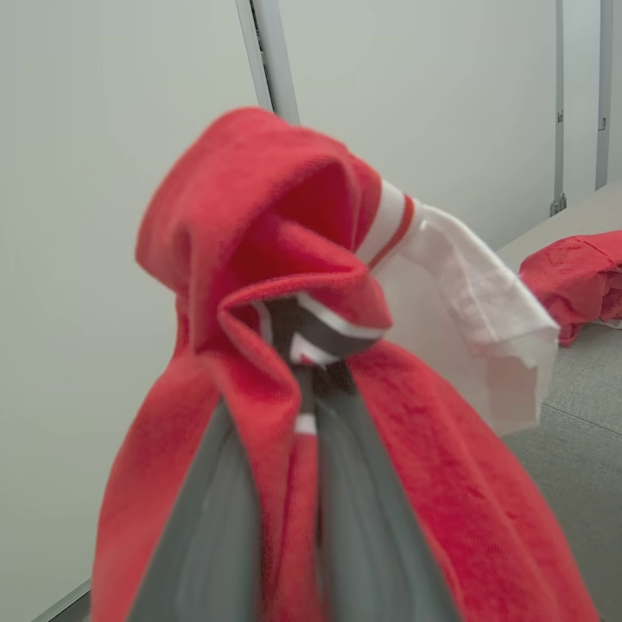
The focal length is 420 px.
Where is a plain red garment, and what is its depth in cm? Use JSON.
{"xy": [606, 275], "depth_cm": 40.0}
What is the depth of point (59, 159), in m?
0.522
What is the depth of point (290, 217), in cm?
7.7
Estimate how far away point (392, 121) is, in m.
0.887
